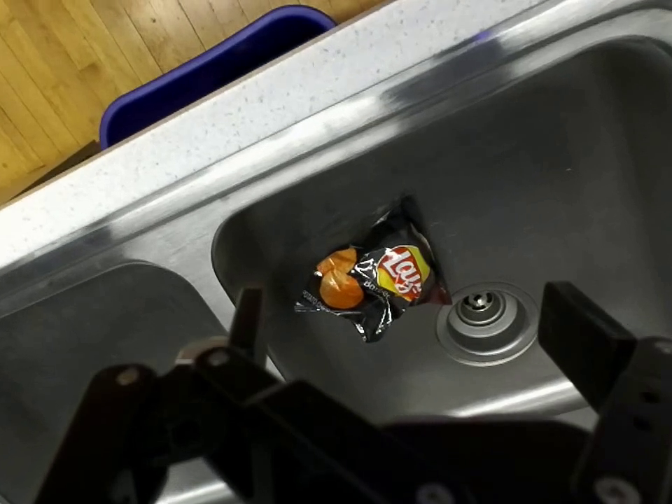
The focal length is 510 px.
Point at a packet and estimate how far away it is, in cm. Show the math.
Location: (375, 278)
Opposite edges: (346, 245), (400, 316)
Apparent size = √((400 - 346)² + (316 - 245)²) = 89 px
Real size ≈ 9.0 cm
Distance = focal length × real size / apparent size = 510 × 9.0 / 89 = 51.6 cm
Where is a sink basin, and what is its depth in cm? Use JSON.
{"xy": [556, 134], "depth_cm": 46.5}
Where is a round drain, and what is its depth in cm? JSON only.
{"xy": [487, 324], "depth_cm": 61.1}
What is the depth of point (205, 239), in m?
0.402
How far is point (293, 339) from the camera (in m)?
0.517
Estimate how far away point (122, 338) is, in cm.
61.7
